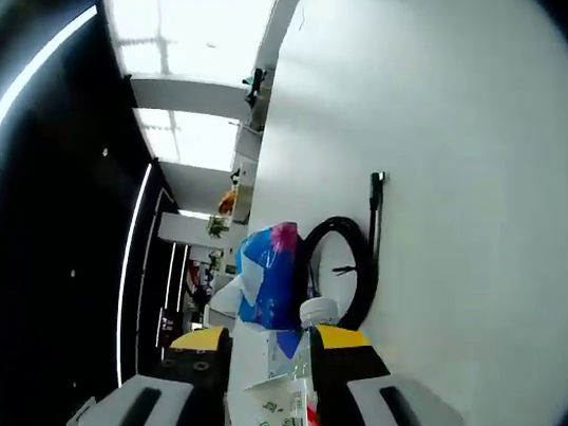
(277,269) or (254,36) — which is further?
(254,36)

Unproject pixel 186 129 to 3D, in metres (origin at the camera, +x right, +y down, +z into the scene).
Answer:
(-1.633, -1.434, 3.355)

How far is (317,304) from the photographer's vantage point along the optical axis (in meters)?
0.178

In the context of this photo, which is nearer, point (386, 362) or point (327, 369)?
point (327, 369)

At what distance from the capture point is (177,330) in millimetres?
2672

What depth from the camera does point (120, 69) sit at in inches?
73.16

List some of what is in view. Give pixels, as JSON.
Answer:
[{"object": "clear water bottle", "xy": [306, 380]}, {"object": "white desk", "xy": [469, 221]}]

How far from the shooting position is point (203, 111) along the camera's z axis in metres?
2.847

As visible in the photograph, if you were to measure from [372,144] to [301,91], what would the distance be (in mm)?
411

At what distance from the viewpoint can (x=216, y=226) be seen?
3.345m

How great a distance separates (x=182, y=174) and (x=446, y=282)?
215.68 inches

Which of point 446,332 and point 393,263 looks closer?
point 446,332

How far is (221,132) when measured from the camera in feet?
11.251

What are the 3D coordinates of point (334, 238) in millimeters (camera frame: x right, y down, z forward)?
(56, 28, 245)

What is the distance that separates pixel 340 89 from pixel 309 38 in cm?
44.0

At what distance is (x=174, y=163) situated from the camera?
440.5cm

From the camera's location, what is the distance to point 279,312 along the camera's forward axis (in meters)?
0.251

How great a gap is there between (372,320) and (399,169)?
12.2 centimetres
